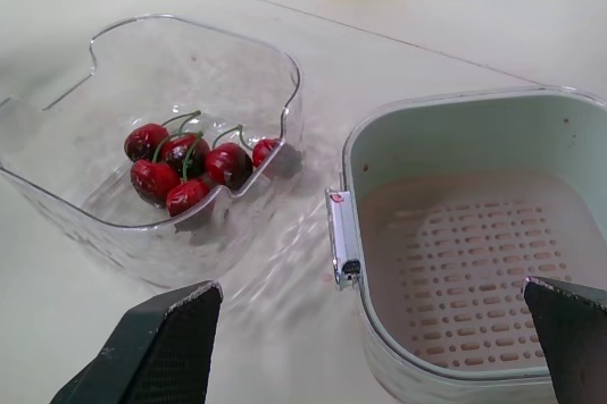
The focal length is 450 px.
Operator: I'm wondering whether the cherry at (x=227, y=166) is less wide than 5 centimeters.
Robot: Yep
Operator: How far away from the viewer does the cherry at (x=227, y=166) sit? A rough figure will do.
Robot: 29 centimeters.
